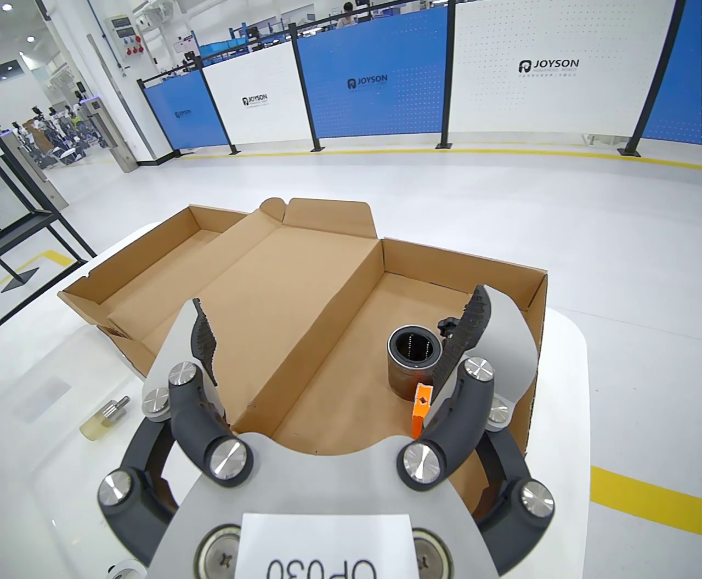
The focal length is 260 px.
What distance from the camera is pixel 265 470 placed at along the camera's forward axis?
2.40 inches

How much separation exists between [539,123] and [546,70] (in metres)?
0.38

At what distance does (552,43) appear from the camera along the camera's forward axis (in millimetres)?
1603

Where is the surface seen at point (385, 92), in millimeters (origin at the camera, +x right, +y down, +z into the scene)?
(497, -1812, 2331)

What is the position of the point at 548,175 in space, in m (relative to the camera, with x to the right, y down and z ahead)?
(1.523, -0.804, 1.724)

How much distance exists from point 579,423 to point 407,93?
279.1cm

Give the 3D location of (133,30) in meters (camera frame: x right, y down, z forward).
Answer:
(-2.786, -3.711, 3.439)

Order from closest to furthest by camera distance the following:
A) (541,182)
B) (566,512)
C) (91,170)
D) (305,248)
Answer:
(566,512) → (305,248) → (541,182) → (91,170)

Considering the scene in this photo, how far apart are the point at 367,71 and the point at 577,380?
113.50 inches

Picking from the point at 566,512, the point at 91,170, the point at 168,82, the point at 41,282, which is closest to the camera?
the point at 566,512

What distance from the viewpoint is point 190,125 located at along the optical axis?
3692 mm

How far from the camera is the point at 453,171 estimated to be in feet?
6.58

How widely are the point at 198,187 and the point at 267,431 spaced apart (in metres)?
3.24

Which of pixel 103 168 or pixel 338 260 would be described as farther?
pixel 103 168

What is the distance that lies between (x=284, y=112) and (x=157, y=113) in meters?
2.31

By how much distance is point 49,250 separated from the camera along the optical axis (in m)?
2.55

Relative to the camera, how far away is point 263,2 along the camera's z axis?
327.9cm

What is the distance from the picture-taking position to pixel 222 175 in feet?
9.95

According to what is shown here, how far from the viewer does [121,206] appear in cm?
305.2

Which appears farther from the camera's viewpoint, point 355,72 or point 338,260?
point 355,72

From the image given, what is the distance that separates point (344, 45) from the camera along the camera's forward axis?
221.1 cm

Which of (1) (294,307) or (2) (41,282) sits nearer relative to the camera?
(1) (294,307)

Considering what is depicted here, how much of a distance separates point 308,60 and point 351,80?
0.47 meters
